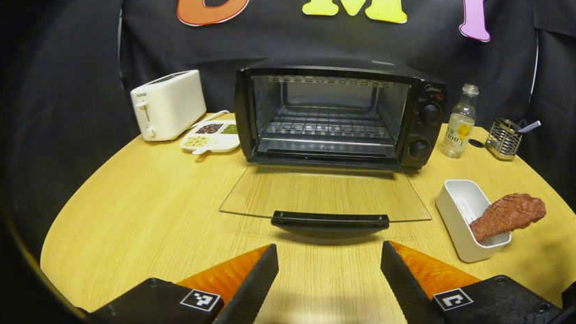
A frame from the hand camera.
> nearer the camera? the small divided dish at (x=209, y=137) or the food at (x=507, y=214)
the food
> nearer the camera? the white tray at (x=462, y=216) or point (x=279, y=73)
the white tray at (x=462, y=216)
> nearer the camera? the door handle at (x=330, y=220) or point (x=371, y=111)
the door handle at (x=330, y=220)
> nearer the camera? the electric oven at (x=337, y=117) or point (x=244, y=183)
point (x=244, y=183)
